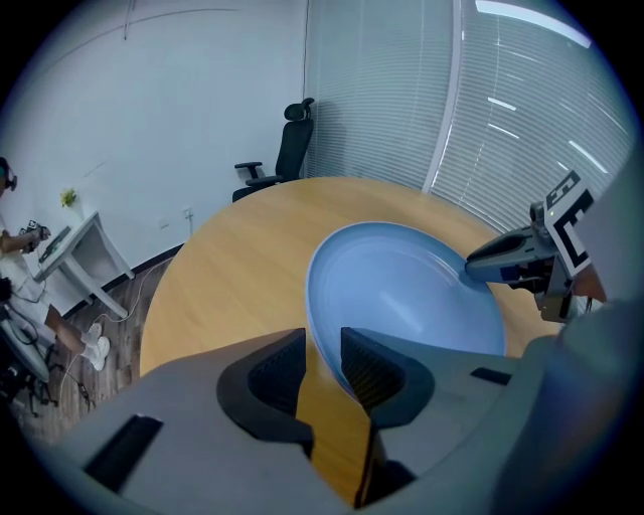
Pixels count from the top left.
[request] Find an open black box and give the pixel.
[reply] No open black box in view
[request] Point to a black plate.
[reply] Can't see any black plate
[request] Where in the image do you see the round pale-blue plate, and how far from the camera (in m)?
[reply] x=403, y=291, 0.153m
